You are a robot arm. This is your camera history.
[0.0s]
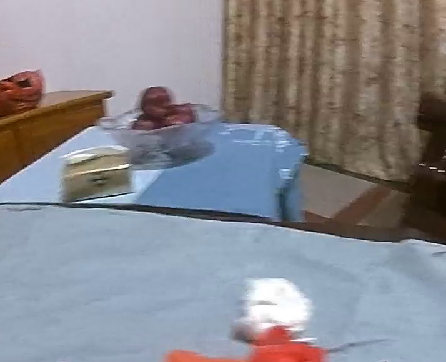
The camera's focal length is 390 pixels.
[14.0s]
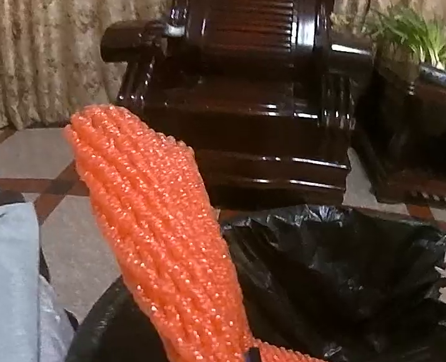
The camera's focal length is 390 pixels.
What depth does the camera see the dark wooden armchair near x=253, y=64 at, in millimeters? 1636 mm.
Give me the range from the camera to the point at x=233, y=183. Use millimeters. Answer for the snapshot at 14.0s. 1264 mm.
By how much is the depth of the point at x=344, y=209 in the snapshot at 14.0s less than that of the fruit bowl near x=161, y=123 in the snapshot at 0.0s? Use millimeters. 446 mm.
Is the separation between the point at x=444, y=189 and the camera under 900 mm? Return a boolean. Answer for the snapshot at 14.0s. False
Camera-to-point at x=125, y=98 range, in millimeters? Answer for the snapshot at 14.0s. 1238 mm.
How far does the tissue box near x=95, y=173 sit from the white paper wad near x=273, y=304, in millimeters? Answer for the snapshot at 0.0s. 405 mm.
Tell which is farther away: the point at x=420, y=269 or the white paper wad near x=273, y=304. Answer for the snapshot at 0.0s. The point at x=420, y=269.
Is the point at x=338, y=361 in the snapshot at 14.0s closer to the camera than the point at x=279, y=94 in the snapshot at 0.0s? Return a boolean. True
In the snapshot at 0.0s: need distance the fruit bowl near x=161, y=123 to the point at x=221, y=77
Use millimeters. 1973 mm.
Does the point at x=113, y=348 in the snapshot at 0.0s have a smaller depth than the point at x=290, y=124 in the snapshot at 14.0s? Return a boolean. True
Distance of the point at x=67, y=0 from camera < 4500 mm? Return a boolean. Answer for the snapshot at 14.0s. True
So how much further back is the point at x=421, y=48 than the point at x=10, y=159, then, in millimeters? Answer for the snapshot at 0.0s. 633 mm.
